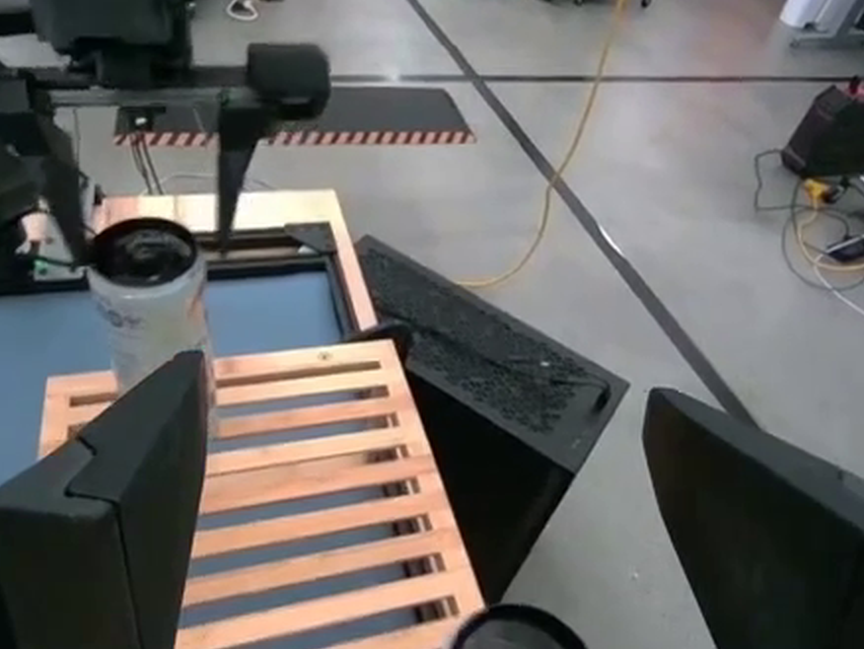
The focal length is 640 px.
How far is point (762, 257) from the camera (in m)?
2.467
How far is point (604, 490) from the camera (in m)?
1.612
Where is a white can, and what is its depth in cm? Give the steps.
Position in the image: (146, 273)
Edges: (108, 333), (208, 324)
Size in pixels = sqrt((208 - 108)^2 + (333 - 324)^2) = 100 px
Real size ≈ 5.3 cm
Distance = focal length * real size / size in pixels = 640 * 5.3 / 100 = 33.9 cm
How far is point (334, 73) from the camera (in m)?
3.090
